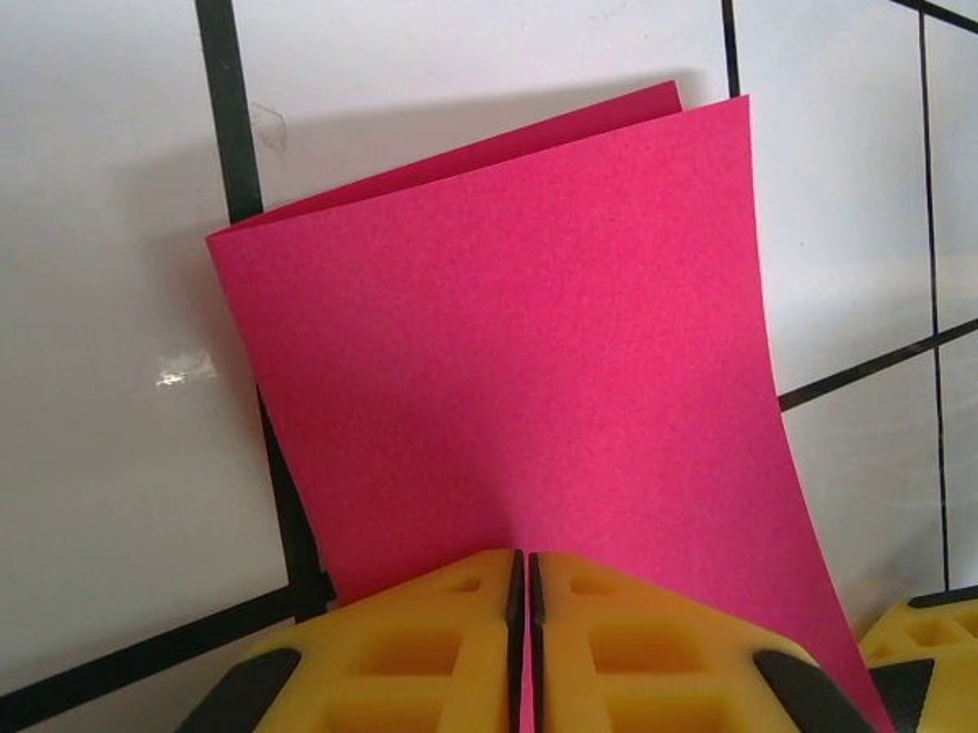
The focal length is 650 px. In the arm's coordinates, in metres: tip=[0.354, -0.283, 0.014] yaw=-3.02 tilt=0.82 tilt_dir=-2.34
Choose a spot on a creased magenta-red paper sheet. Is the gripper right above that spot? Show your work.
Creased magenta-red paper sheet: pixel (506, 337)
Going straight down, the gripper lands at: (507, 571)
Offset right in the image ~ -0.004 m
Offset up in the image ~ 0.036 m
Image right, in the arm's axes = (cos(yaw), sin(yaw)) = (cos(-3.02), sin(-3.02)) = (-0.993, -0.121)
Image up, in the arm's axes = (-sin(yaw), cos(yaw)) = (0.121, -0.993)
Move = offset right * image right + offset up * image up = -0.004 * (-0.993, -0.121) + 0.036 * (0.121, -0.993) = (0.008, -0.035) m
Target = tip + move = (0.354, -0.283) + (0.008, -0.035) = (0.362, -0.318) m
Length of the move = sqrt(0.008**2 + (-0.035)**2) = 0.036 m
Lined up (within 0.02 m)? 0.036 >= 0.02, so no
